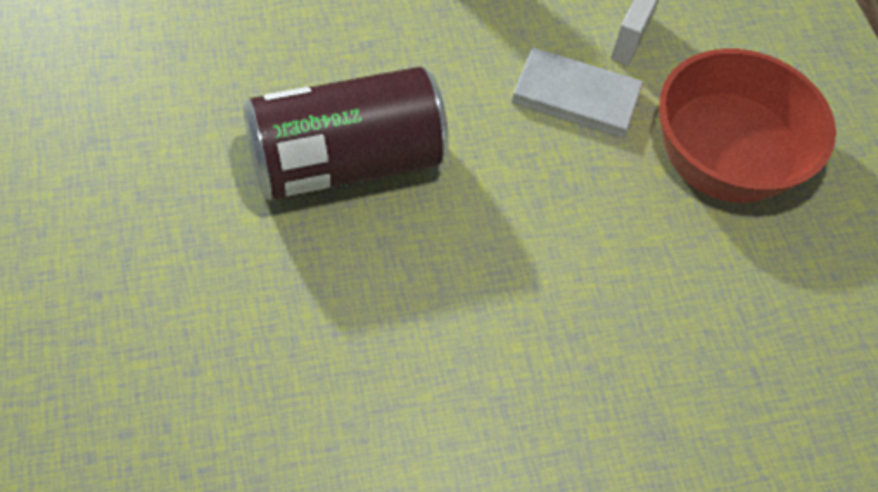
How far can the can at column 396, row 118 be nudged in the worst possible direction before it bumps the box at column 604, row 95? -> Approximately 6.6 cm
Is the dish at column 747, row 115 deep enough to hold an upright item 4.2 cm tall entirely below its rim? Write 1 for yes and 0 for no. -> 0
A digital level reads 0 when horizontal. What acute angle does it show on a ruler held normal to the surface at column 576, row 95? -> Approximately 90 deg
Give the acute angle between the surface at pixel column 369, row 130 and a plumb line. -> Approximately 51 deg
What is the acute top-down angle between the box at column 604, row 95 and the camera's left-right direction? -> Approximately 20 deg
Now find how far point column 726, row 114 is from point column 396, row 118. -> Approximately 24.9 cm
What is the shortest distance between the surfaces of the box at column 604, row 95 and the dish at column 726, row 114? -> Approximately 2.0 cm
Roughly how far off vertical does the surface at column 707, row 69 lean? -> Approximately 19 deg
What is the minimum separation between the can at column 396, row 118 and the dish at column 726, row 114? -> Approximately 14.5 cm
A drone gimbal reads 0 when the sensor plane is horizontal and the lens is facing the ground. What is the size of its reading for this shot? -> Approximately 32 deg
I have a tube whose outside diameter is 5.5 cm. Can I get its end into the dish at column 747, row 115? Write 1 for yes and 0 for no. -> 1
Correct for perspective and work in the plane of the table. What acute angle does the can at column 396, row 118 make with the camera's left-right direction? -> Approximately 17 deg
